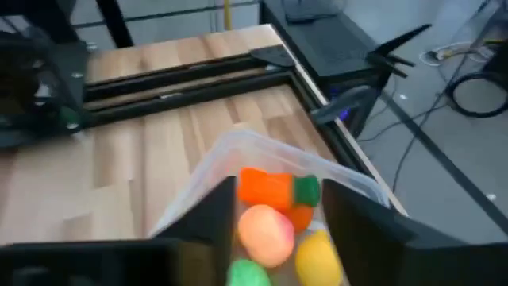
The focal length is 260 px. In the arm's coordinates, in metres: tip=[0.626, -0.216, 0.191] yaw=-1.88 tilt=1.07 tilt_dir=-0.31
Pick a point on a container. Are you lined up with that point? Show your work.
Container: pixel (242, 149)
Where the gripper would land, going straight down: (263, 273)
Error right in the image ≈ -0.021 m
Error up in the image ≈ 0.132 m
Image right, in the arm's axes = (cos(yaw), sin(yaw)) = (cos(-1.88), sin(-1.88)) = (-0.304, -0.953)
Image up, in the arm's axes = (-sin(yaw), cos(yaw)) = (0.953, -0.304)
Move = error right · image right + error up · image up = -0.021 · (-0.304, -0.953) + 0.132 · (0.953, -0.304) = (0.132, -0.020) m
Target = tip + move = (0.626, -0.216) + (0.132, -0.020) = (0.758, -0.236) m
Distance to move = √(0.132² + (-0.020)²) = 0.134 m
Lined up (within 0.02 m)? 0.134 ≥ 0.02, so no
